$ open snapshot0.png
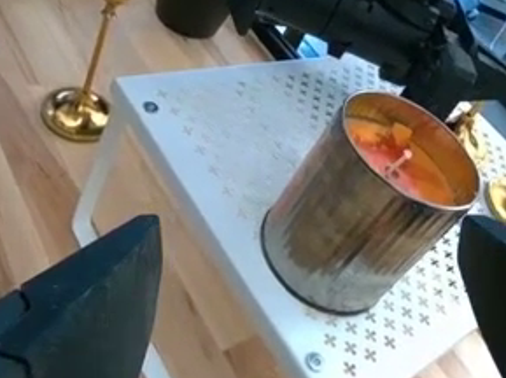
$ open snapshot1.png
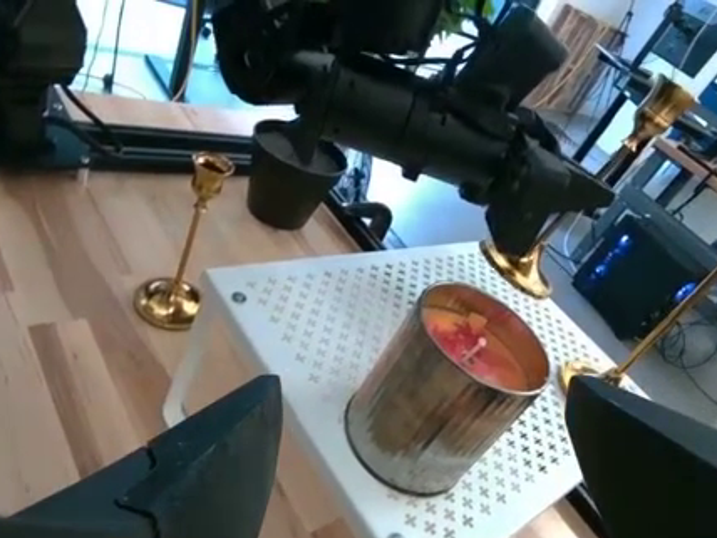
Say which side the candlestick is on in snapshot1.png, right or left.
Left
